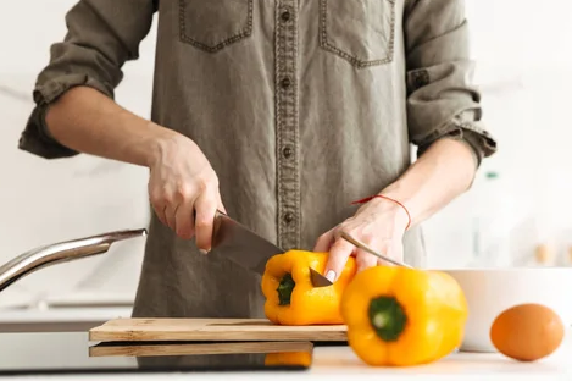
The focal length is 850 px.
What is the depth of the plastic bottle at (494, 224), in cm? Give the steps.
Edges: (493, 170), (489, 267)
Actual span ≈ 30.2 cm
Span in the image = √((493 − 489)² + (267 − 170)²) = 97 px
Depth = focal length × actual span / span in the image = 850 × 30.2 / 97 = 264.6 cm
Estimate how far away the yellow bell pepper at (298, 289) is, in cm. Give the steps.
Edges: (260, 279), (351, 279)
Actual span ≈ 9.9 cm
Span in the image = 351 − 260 = 91 px
Depth = focal length × actual span / span in the image = 850 × 9.9 / 91 = 92.5 cm
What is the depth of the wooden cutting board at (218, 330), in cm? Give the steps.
Edges: (90, 330), (346, 329)
Actual span ≈ 24.1 cm
Span in the image = √((346 − 90)² + (330 − 329)²) = 256 px
Depth = focal length × actual span / span in the image = 850 × 24.1 / 256 = 80.0 cm
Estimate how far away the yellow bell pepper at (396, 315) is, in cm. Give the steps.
Edges: (342, 315), (467, 315)
Actual span ≈ 9.7 cm
Span in the image = 467 − 342 = 125 px
Depth = focal length × actual span / span in the image = 850 × 9.7 / 125 = 66.0 cm
